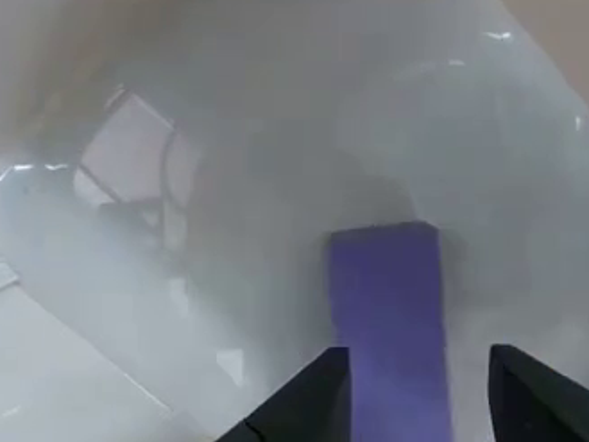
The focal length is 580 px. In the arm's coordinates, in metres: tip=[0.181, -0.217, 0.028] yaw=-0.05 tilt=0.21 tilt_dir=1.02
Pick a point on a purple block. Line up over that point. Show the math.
Purple block: at (396, 376)
Where the gripper would land: (405, 330)
Offset right in the picture ≈ -0.002 m
Offset up in the picture ≈ -0.011 m
Picture right, in the arm's axes = (cos(yaw), sin(yaw)) = (cos(-0.05), sin(-0.05)) = (0.999, -0.050)
Picture up, in the arm's axes = (-sin(yaw), cos(yaw)) = (0.050, 0.999)
Move = offset right × picture right + offset up × picture up = -0.002 × (0.999, -0.050) + (-0.011) × (0.050, 0.999) = (-0.003, -0.011) m
Target = tip + move = (0.181, -0.217) + (-0.003, -0.011) = (0.178, -0.228) m
Length of the move = √((-0.003)² + (-0.011)²) = 0.011 m
Lined up before moving (within 0.02 m)? 0.011 < 0.02, so yes
